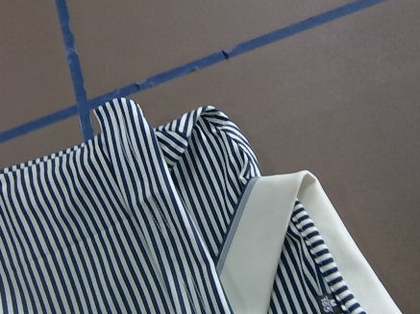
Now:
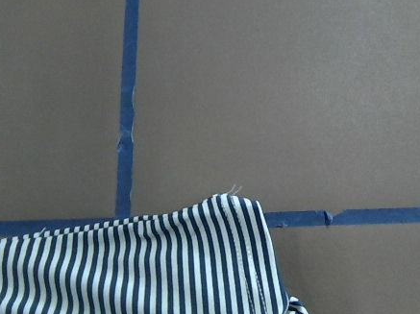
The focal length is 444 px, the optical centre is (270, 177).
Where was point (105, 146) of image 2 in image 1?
[58, 63]
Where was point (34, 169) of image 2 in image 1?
[13, 93]
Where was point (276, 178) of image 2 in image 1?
[183, 42]
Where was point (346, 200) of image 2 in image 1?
[236, 38]
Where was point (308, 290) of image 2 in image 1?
[225, 103]
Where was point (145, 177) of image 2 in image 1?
[91, 72]
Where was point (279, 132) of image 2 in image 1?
[178, 14]
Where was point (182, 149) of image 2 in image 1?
[112, 47]
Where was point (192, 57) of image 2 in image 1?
out of view
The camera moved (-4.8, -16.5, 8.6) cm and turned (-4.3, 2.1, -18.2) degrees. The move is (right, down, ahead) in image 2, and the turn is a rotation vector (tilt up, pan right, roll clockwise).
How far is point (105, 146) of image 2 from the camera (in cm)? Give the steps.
In image 1: (58, 63)
Lens distortion: small
With the camera's turn undone = (58, 63) rotated by (4.3, -2.1, 18.2) degrees = (86, -42)
Parallax in y = -42 − 146 = -188 px
Pixels from centre = -42 − 177 = -219 px
Depth = (focal length × move down − pixels from centre × move ahead) ÷ parallax = (444 × (-16.5) − (-219) × 8.6) ÷ (-188) = (-7326 − (-1883.4)) ÷ (-188) = -5442.6 ÷ (-188) = 29.0 cm
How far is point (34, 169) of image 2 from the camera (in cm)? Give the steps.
In image 1: (13, 93)
Lens distortion: small
With the camera's turn undone = (13, 93) rotated by (4.3, -2.1, 18.2) degrees = (31, -27)
Parallax in y = -27 − 169 = -196 px
Pixels from centre = -27 − 177 = -204 px
Depth = (focal length × move down − pixels from centre × move ahead) ÷ parallax = (444 × (-16.5) − (-204) × 8.6) ÷ (-196) = (-7326 − (-1754.4)) ÷ (-196) = -5571.6 ÷ (-196) = 28.4 cm
